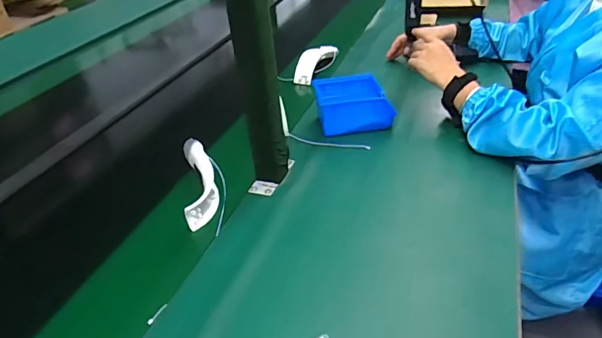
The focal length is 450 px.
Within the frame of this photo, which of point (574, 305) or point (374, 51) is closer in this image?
point (574, 305)

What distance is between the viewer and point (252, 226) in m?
0.647

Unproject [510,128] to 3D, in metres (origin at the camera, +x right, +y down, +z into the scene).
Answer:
(0.331, -0.065, 0.708)

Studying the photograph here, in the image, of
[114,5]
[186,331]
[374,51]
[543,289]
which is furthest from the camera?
[114,5]

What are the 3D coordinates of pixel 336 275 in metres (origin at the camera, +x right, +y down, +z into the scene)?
(0.045, 0.136, 0.572)

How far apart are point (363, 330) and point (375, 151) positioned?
0.358 meters

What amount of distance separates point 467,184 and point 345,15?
921mm

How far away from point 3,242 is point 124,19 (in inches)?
45.48

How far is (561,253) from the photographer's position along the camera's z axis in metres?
0.857

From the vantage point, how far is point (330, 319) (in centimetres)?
51.9

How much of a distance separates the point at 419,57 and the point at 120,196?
134.3 centimetres

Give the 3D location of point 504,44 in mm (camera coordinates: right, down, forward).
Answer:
(481, -296, 1062)

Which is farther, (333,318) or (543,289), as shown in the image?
(543,289)

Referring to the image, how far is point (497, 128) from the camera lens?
0.724m

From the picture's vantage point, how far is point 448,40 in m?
1.073

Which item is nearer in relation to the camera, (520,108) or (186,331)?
(186,331)

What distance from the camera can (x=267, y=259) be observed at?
1.934 feet

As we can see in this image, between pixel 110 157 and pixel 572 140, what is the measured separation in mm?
1472

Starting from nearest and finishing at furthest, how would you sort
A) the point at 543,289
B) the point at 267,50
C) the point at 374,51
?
1. the point at 267,50
2. the point at 543,289
3. the point at 374,51

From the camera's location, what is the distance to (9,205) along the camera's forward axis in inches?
48.08

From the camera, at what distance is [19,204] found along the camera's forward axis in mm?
1249

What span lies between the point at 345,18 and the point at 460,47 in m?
0.470

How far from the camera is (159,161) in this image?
6.166ft
